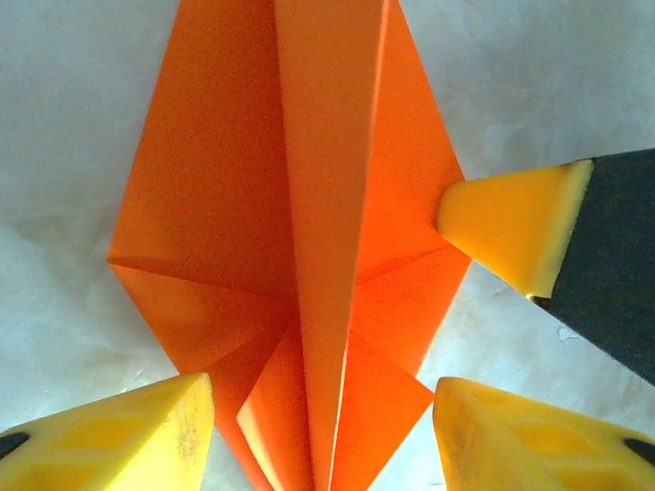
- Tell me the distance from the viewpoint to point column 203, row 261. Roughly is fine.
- Approximately 4 inches
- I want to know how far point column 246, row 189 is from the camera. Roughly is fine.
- Approximately 4 inches
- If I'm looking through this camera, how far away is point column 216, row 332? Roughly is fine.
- Approximately 4 inches
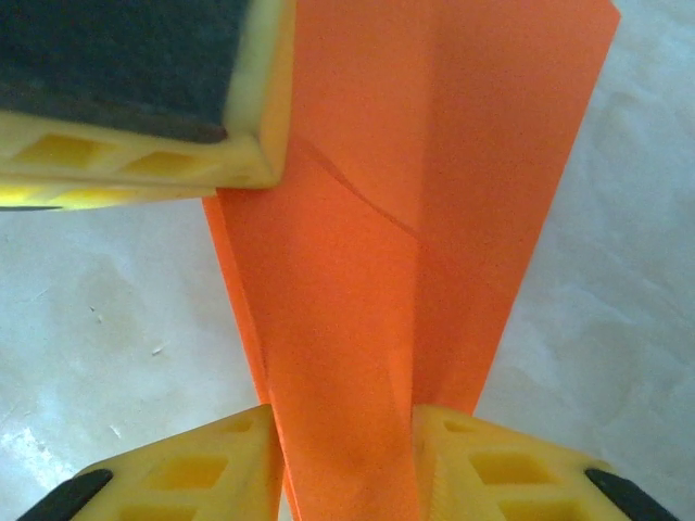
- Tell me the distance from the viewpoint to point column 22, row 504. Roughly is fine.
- Approximately 4 inches
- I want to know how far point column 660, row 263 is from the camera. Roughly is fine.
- Approximately 5 inches
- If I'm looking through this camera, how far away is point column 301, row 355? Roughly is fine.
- Approximately 4 inches
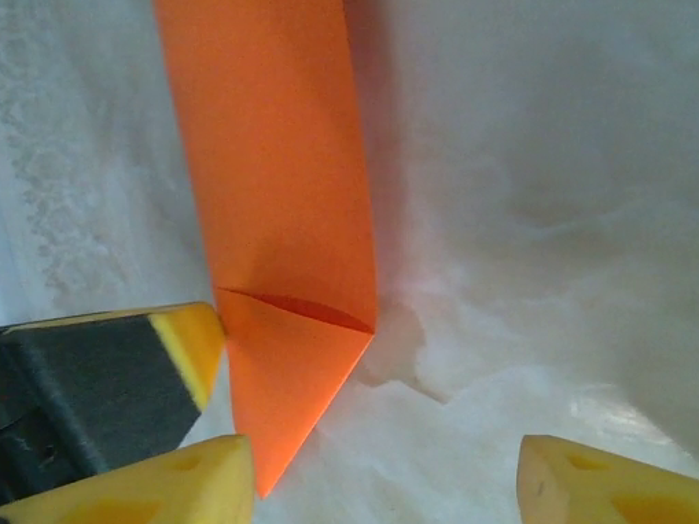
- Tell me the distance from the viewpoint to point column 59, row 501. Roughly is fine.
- Approximately 3 inches
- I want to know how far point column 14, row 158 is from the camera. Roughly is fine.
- Approximately 17 inches
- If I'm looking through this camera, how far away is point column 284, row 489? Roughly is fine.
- Approximately 8 inches
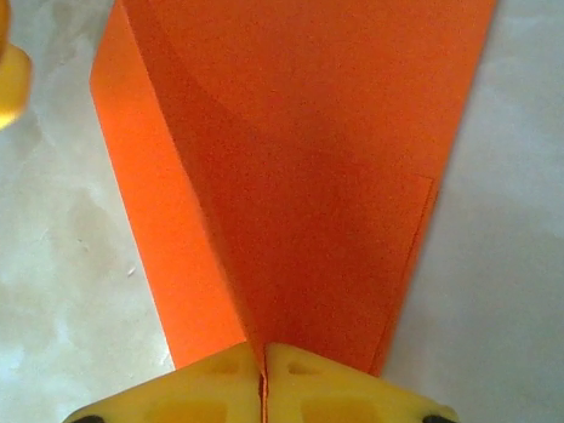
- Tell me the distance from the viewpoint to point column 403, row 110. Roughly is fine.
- Approximately 4 inches
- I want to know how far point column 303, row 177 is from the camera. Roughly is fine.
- Approximately 4 inches
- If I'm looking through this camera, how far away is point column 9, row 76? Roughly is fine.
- Approximately 4 inches
